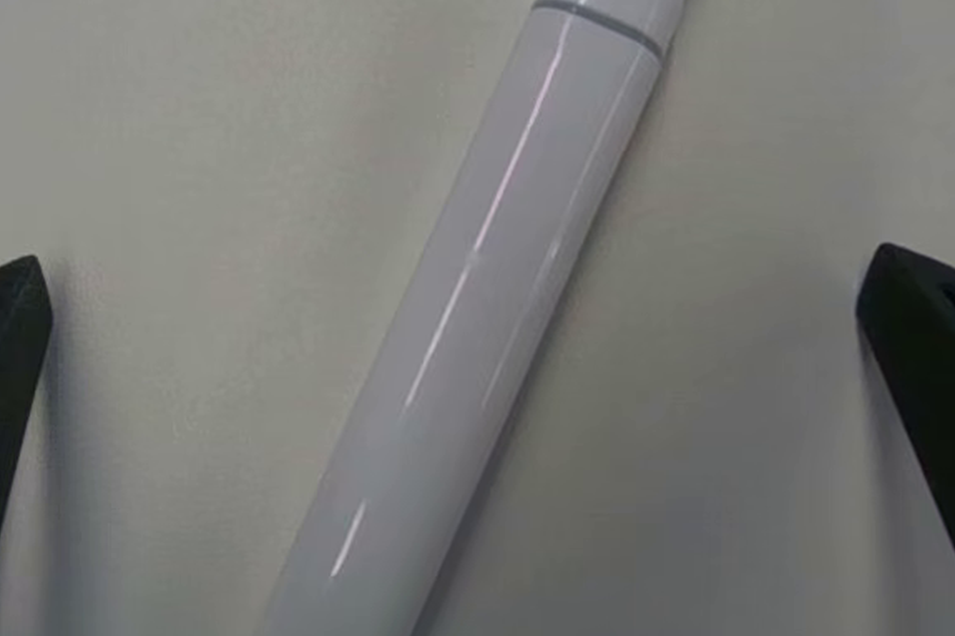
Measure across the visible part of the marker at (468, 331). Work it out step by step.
Real size ≈ 1.6 cm
Edges: (400, 302), (531, 359)
Size in the image = sqrt((531 - 400)^2 + (359 - 302)^2) = 143 px
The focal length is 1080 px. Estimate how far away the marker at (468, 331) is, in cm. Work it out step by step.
Depth = focal length * real size / size in the image = 1080 * 1.6 / 143 = 12.1 cm
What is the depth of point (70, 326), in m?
0.132
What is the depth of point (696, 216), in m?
0.129
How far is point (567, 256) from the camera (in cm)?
12.1
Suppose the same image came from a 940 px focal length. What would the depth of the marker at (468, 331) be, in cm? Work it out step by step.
Depth = focal length * real size / size in the image = 940 * 1.6 / 143 = 10.5 cm
